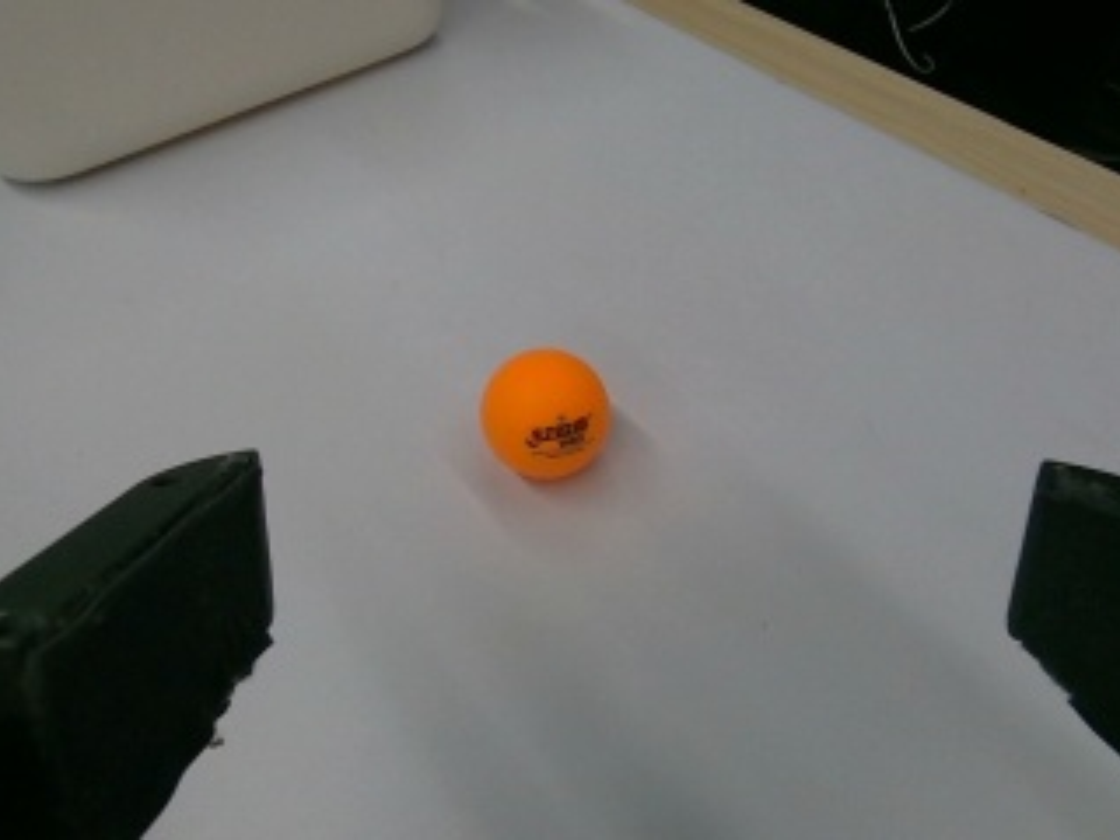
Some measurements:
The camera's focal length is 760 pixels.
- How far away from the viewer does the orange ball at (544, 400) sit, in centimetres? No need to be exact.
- approximately 22 cm
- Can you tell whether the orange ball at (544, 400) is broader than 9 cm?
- no
